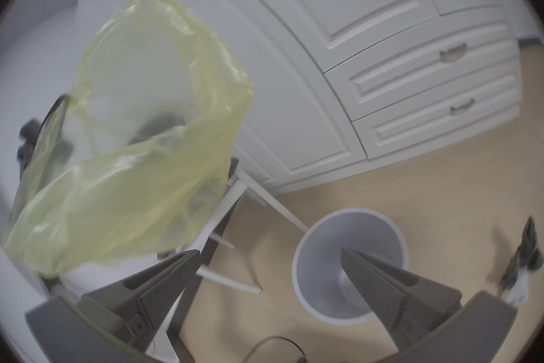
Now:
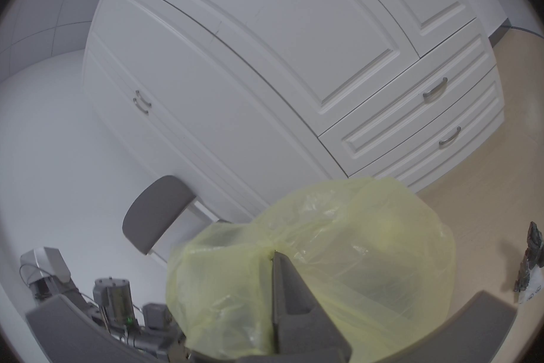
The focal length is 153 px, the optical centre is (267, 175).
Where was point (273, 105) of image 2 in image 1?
[277, 35]
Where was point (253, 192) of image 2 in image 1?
[252, 131]
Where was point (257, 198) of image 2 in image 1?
[255, 138]
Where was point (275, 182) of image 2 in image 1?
[274, 121]
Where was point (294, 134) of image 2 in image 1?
[298, 68]
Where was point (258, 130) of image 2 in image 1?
[260, 62]
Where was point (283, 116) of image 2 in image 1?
[288, 47]
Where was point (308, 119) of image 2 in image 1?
[314, 53]
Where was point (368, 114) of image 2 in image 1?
[379, 56]
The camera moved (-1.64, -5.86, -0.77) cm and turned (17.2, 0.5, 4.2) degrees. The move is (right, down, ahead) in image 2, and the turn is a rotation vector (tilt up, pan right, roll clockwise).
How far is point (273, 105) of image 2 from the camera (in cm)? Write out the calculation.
Same point in image 1: (277, 35)
Lens distortion: too large to triangulate
Depth ~ 42.7 cm
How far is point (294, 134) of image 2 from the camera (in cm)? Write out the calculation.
Same point in image 1: (298, 68)
Lens distortion: too large to triangulate
Depth ~ 46.1 cm
